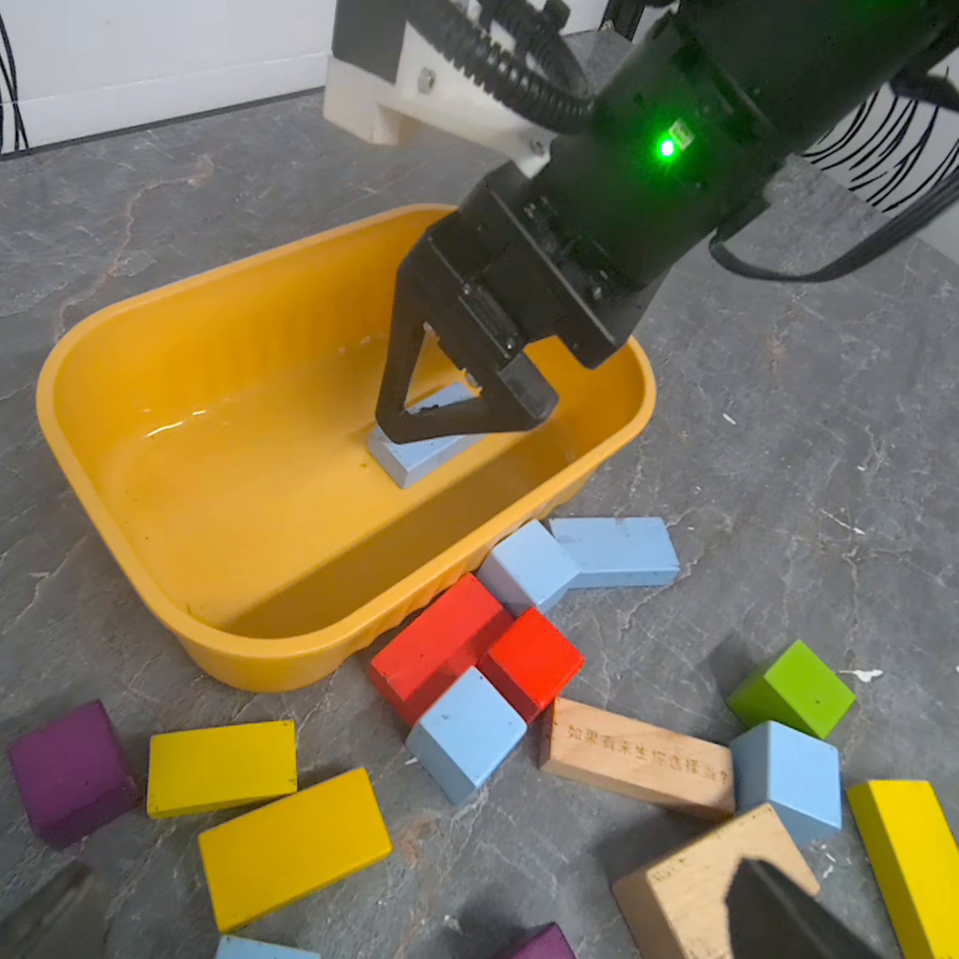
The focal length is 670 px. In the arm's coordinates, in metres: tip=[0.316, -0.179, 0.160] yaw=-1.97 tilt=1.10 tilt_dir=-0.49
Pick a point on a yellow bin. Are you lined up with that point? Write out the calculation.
Yellow bin: pixel (204, 397)
Spot straight below the gripper: (326, 952)
Error right in the image ≈ -0.076 m
Error up in the image ≈ 0.211 m
Image right, in the arm's axes = (cos(yaw), sin(yaw)) = (cos(-1.97), sin(-1.97)) = (-0.389, -0.921)
Image up, in the arm's axes = (-sin(yaw), cos(yaw)) = (0.921, -0.389)
Move = error right × image right + error up × image up = -0.076 × (-0.389, -0.921) + 0.211 × (0.921, -0.389) = (0.224, -0.012) m
New position = tip + move = (0.316, -0.179) + (0.224, -0.012) = (0.540, -0.191) m
Distance to move = √(0.224² + (-0.012)²) = 0.224 m
Lined up (within 0.02 m)? 0.224 ≥ 0.02, so no
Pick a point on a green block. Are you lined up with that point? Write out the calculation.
Green block: pixel (796, 692)
Spot straight below the gripper: (326, 952)
Error right in the image ≈ 0.182 m
Error up in the image ≈ 0.083 m
Image right, in the arm's axes = (cos(yaw), sin(yaw)) = (cos(-1.97), sin(-1.97)) = (-0.389, -0.921)
Image up, in the arm's axes = (-sin(yaw), cos(yaw)) = (0.921, -0.389)
Move = error right × image right + error up × image up = 0.182 × (-0.389, -0.921) + 0.083 × (0.921, -0.389) = (0.006, -0.200) m
New position = tip + move = (0.316, -0.179) + (0.006, -0.200) = (0.322, -0.379) m
Distance to move = √(0.006² + (-0.200)²) = 0.200 m
Lined up (within 0.02 m)? 0.200 ≥ 0.02, so no
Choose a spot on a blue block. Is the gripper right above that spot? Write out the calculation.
Blue block: pixel (470, 729)
Spot straight below the gripper: (326, 952)
Error right in the image ≈ 0.044 m
Error up in the image ≈ 0.062 m
Image right, in the arm's axes = (cos(yaw), sin(yaw)) = (cos(-1.97), sin(-1.97)) = (-0.389, -0.921)
Image up, in the arm's axes = (-sin(yaw), cos(yaw)) = (0.921, -0.389)
Move = error right × image right + error up × image up = 0.044 × (-0.389, -0.921) + 0.062 × (0.921, -0.389) = (0.040, -0.065) m
New position = tip + move = (0.316, -0.179) + (0.040, -0.065) = (0.356, -0.244) m
Distance to move = √(0.040² + (-0.065)²) = 0.076 m
Lined up (within 0.02 m)? 0.076 ≥ 0.02, so no
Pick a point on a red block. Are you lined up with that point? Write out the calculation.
Red block: pixel (464, 621)
Spot straight below the gripper: (326, 952)
Error right in the image ≈ 0.048 m
Error up in the image ≈ 0.108 m
Image right, in the arm's axes = (cos(yaw), sin(yaw)) = (cos(-1.97), sin(-1.97)) = (-0.389, -0.921)
Image up, in the arm's axes = (-sin(yaw), cos(yaw)) = (0.921, -0.389)
Move = error right × image right + error up × image up = 0.048 × (-0.389, -0.921) + 0.108 × (0.921, -0.389) = (0.081, -0.086) m
New position = tip + move = (0.316, -0.179) + (0.081, -0.086) = (0.397, -0.265) m
Distance to move = √(0.081² + (-0.086)²) = 0.118 m
Lined up (within 0.02 m)? 0.118 ≥ 0.02, so no
